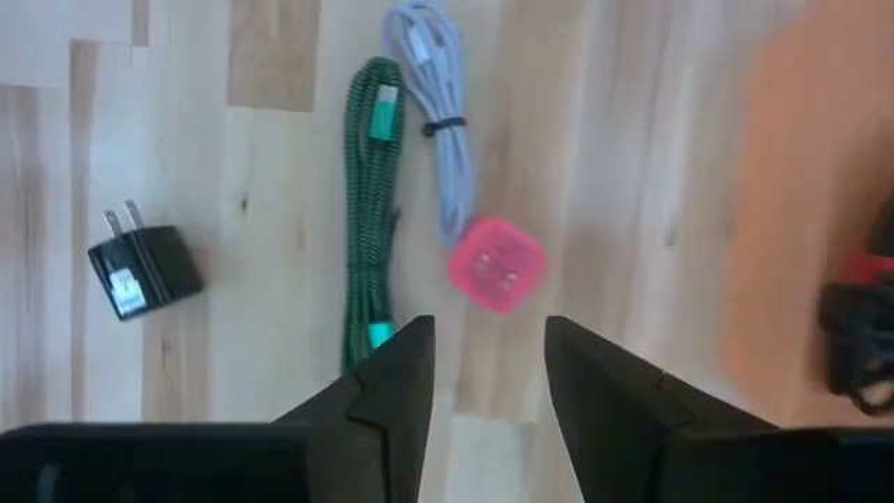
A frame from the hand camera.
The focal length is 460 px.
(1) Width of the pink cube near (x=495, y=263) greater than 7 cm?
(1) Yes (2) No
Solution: 2
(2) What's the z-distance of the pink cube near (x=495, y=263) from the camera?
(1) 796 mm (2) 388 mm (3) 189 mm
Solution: 3
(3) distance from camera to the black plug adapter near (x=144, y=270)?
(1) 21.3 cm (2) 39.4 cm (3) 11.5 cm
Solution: 1
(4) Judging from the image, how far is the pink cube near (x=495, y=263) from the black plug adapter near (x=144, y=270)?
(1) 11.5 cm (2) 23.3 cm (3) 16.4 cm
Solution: 3
